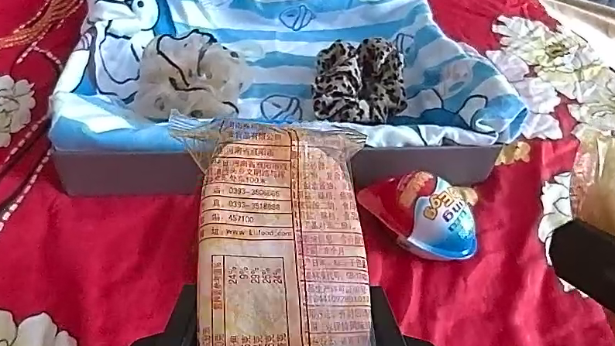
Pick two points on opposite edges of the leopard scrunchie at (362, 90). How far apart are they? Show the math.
Actual size ≈ 6.9 cm
Edge pixels: (314, 81), (403, 81)
Size in pixels = 403 - 314 = 89 px
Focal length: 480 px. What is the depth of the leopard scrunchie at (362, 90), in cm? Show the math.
Distance = focal length · actual size / size in pixels = 480 · 6.9 / 89 = 37.2 cm
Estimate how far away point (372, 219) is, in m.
0.30
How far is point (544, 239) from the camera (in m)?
0.30
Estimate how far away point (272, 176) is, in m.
0.12
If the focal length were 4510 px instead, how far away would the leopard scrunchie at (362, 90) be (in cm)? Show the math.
Distance = focal length · actual size / size in pixels = 4510 · 6.9 / 89 = 349.7 cm
